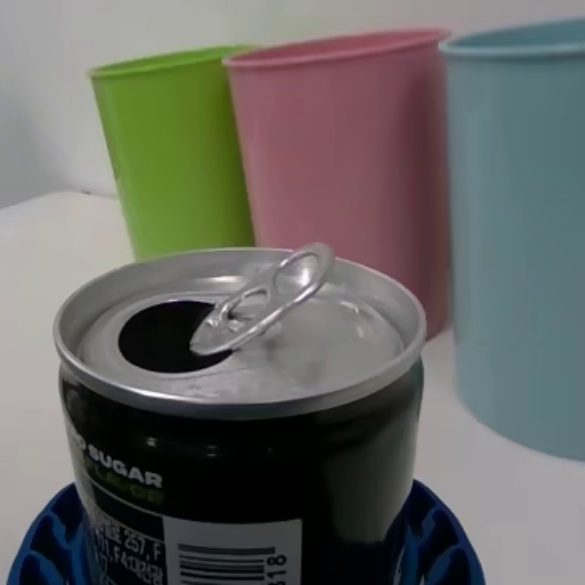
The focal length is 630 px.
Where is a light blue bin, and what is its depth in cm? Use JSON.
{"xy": [537, 144], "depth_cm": 29.3}
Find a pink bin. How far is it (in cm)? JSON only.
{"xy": [357, 147], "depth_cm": 40.7}
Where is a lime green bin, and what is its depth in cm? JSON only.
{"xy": [174, 150], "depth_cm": 54.1}
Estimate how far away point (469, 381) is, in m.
0.39
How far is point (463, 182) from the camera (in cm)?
34.4
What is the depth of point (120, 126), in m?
0.55
